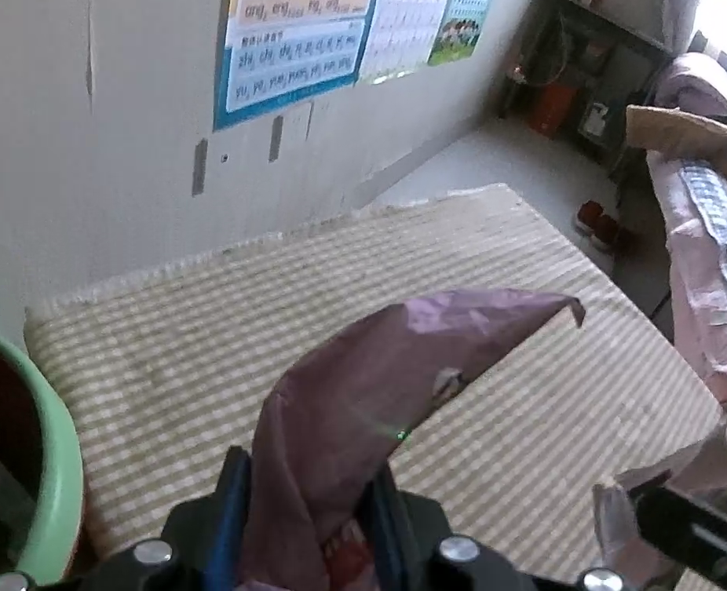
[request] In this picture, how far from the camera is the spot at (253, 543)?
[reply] 3.9 in
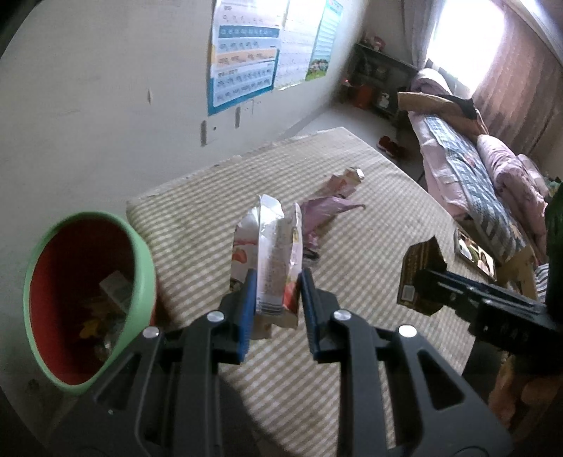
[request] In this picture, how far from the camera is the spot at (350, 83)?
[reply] 75.1 in
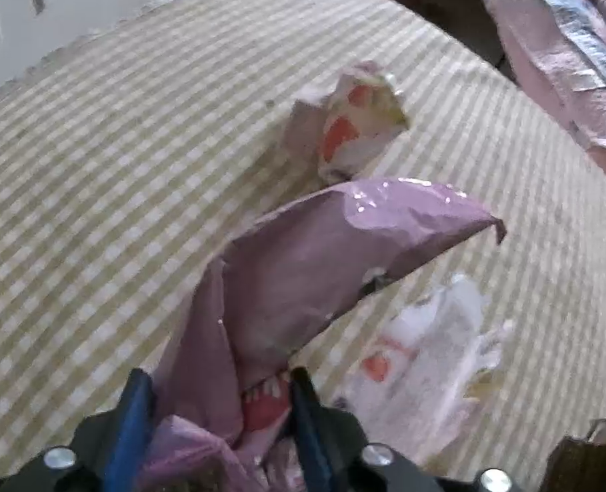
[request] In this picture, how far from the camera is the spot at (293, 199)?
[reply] 7.3 in
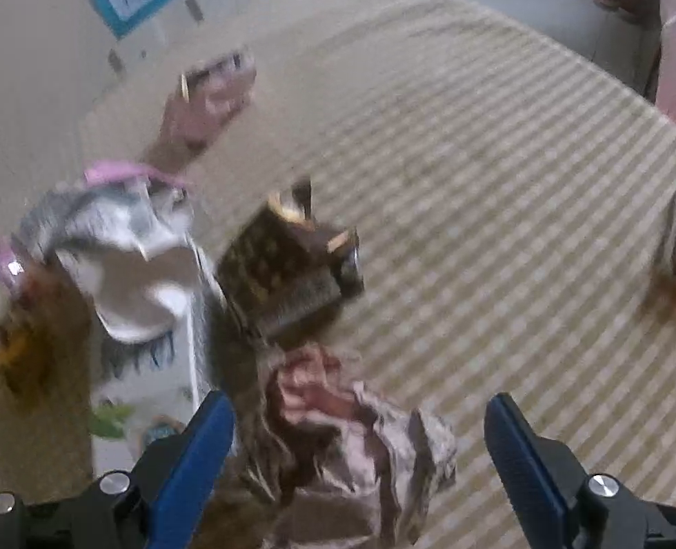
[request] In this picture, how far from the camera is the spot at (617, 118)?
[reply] 8.0 in
